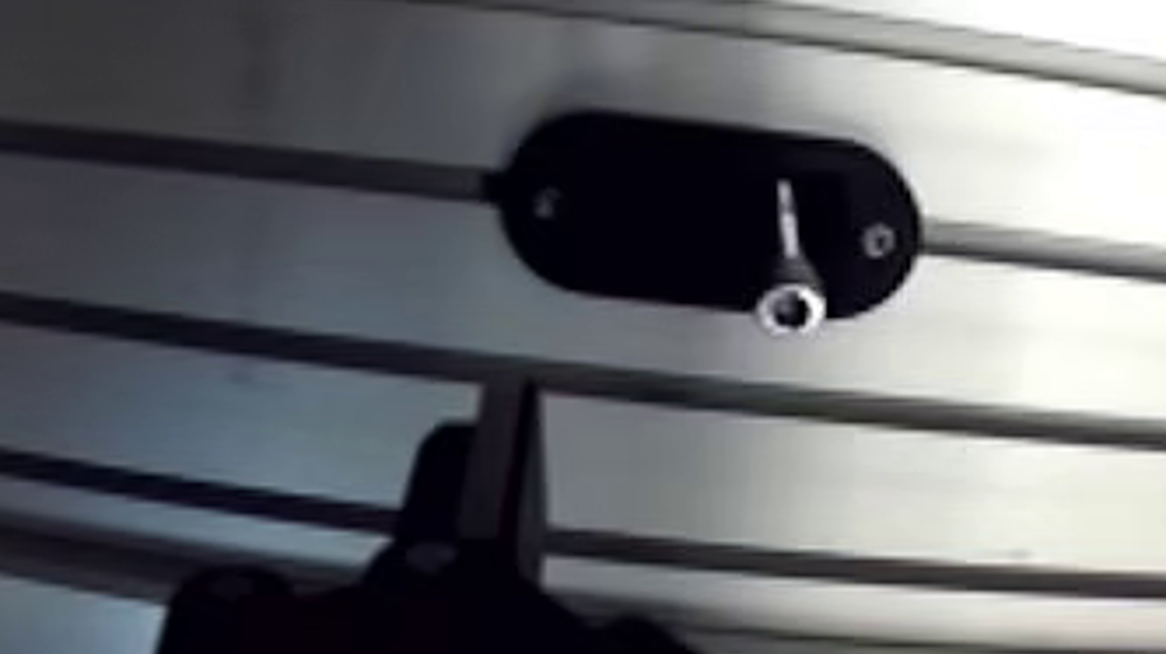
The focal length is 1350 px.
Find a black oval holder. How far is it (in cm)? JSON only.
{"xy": [625, 208], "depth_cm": 32.1}
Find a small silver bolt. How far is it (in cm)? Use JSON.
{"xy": [796, 260], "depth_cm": 29.8}
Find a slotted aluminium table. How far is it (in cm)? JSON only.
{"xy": [281, 8], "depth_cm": 32.4}
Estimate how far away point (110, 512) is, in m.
0.369
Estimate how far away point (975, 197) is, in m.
0.338
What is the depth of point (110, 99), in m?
0.331
